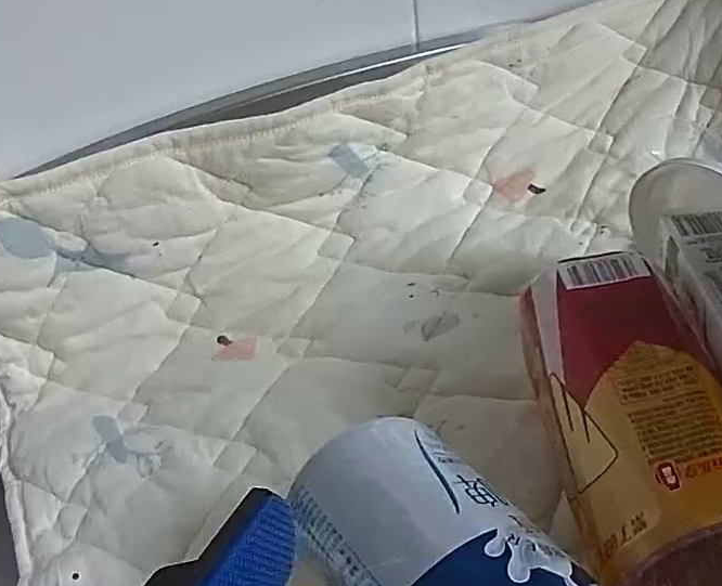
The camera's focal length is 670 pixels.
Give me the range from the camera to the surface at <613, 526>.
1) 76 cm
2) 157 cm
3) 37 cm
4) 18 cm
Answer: 4
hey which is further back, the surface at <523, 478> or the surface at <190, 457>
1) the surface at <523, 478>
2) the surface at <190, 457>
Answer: 2
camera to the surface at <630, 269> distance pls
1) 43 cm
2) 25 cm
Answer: 2
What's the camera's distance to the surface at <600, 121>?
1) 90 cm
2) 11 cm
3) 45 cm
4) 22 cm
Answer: 3
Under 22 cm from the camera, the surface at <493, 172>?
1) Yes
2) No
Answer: 2
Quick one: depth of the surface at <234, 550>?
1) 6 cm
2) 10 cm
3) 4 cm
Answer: 2
